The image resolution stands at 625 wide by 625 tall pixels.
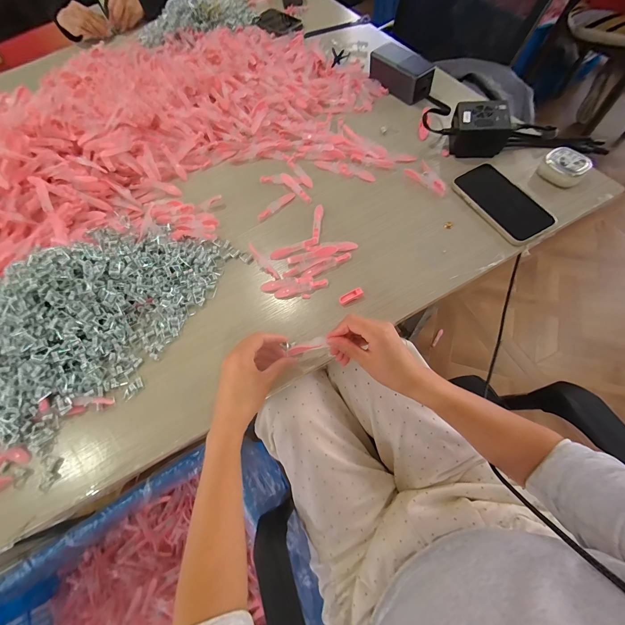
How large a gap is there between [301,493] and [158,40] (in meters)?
1.023

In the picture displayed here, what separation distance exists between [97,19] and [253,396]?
3.630 ft

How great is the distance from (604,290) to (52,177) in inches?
66.91

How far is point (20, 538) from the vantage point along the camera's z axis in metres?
0.350

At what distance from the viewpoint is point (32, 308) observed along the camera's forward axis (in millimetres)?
394

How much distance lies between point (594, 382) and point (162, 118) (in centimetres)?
148.1

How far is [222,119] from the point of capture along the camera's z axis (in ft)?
1.875

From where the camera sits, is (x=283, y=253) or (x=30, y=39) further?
(x=30, y=39)

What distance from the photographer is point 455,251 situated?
421 millimetres

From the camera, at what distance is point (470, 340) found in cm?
108.3

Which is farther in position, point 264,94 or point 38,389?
point 264,94

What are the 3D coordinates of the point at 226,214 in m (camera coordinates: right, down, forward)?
(-0.149, -0.169, 0.501)

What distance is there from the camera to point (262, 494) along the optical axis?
66.4 cm

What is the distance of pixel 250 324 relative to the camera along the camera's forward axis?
42.3cm

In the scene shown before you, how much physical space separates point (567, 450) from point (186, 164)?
0.707m

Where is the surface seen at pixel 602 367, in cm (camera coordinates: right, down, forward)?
(99.8, 19.0, 99.8)

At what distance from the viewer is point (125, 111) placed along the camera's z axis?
0.532 metres

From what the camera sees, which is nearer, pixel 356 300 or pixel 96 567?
pixel 356 300

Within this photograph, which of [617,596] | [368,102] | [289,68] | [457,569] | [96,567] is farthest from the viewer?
[96,567]

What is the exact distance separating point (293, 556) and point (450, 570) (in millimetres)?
496

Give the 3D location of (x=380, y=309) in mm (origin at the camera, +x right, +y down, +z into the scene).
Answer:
(95, -5, 402)

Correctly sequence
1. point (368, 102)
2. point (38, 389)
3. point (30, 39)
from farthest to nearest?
1. point (30, 39)
2. point (368, 102)
3. point (38, 389)

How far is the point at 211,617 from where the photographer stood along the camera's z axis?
259 millimetres
